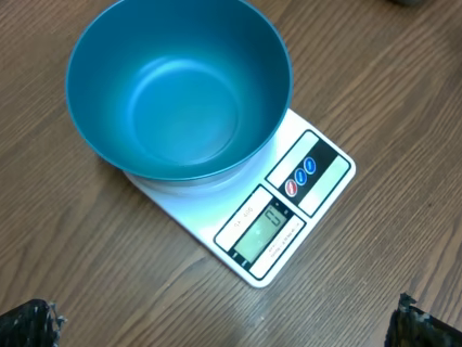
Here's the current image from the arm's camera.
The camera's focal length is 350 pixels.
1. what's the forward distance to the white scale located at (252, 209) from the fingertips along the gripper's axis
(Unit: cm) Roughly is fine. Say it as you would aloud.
Twenty centimetres.
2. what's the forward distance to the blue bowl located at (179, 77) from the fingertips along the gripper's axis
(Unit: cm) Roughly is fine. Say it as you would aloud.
Twenty-seven centimetres.
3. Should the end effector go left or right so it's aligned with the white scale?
Right.
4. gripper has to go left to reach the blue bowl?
Yes.
